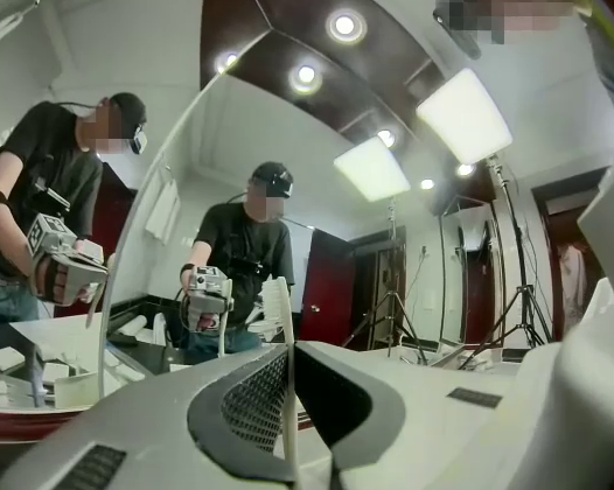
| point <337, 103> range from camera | 742 mm. |
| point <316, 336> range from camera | 1702 mm. |
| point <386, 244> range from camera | 1912 mm. |
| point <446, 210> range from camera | 1341 mm. |
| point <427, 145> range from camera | 841 mm. |
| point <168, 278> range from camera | 1200 mm. |
